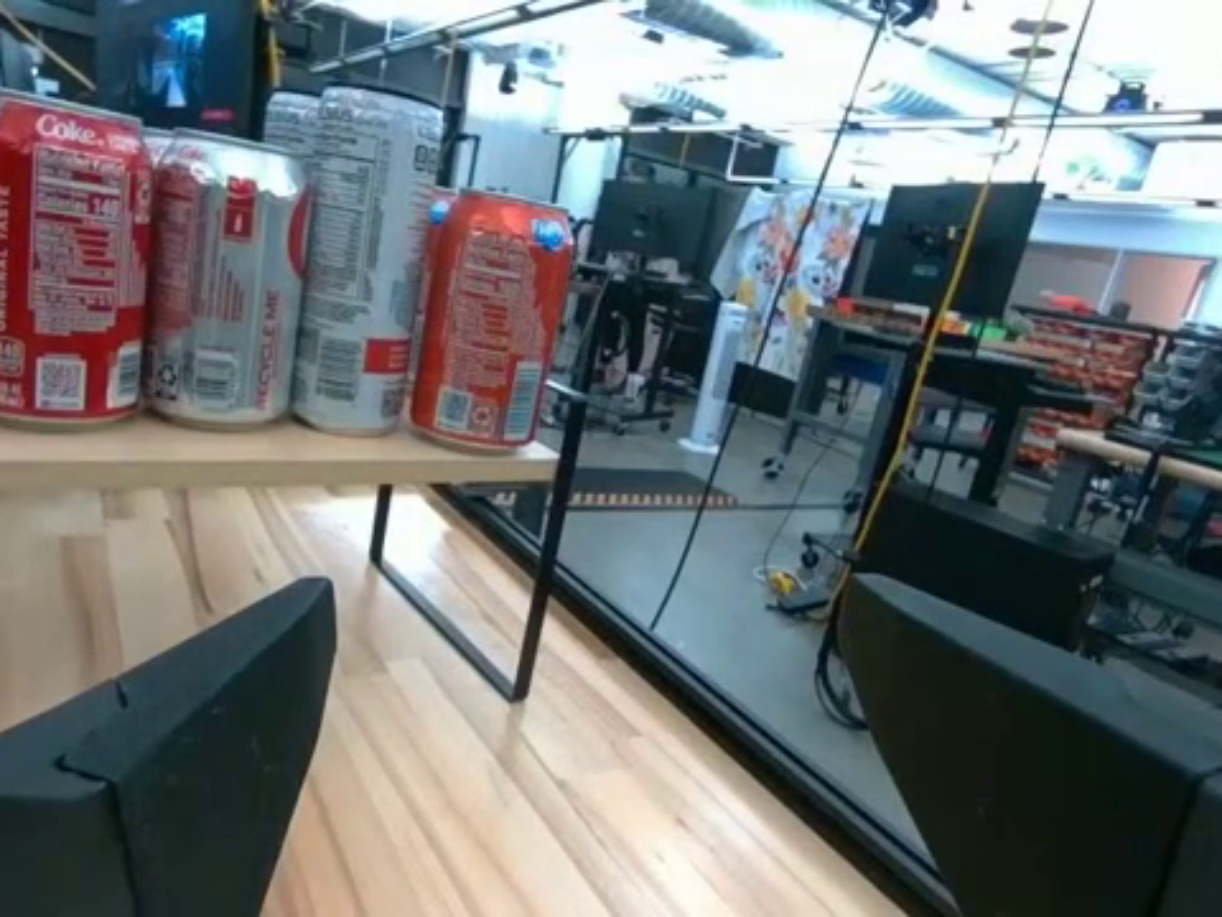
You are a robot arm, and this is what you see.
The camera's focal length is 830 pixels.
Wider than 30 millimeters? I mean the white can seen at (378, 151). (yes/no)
Yes.
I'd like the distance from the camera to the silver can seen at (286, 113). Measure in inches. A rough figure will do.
15 inches.
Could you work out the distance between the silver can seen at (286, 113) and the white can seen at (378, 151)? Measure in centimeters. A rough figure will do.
7 centimeters.
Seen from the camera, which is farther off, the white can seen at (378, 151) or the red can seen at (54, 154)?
The white can.
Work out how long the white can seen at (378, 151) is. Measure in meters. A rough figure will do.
0.15 meters.
